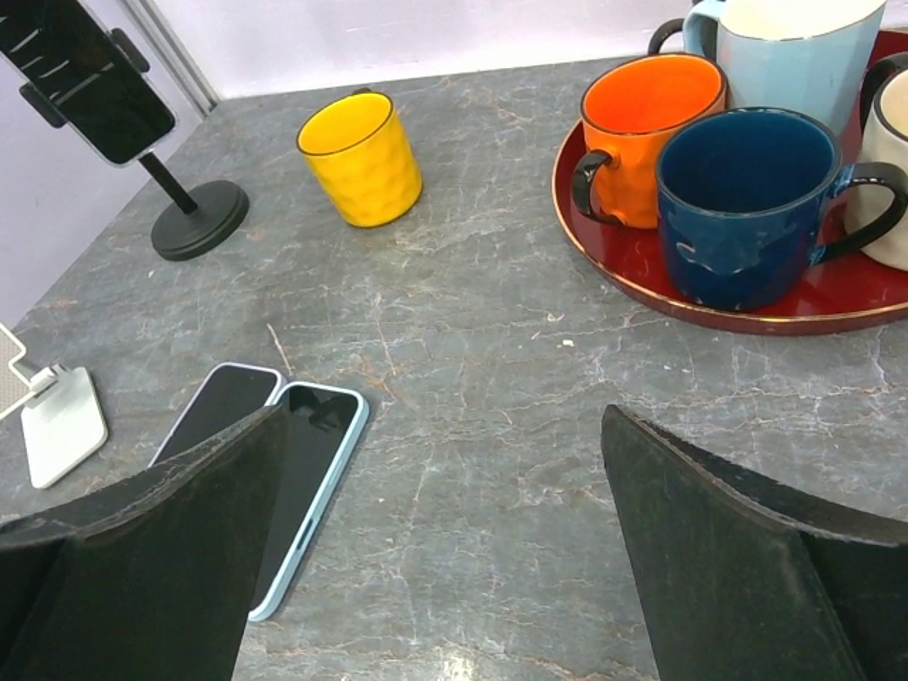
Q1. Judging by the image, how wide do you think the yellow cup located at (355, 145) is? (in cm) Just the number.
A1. 8.1

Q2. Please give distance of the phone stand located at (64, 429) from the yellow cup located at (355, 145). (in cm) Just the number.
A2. 33.8

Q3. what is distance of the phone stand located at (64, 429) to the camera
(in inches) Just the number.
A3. 18.1

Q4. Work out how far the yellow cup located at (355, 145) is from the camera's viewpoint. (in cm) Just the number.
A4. 43.4

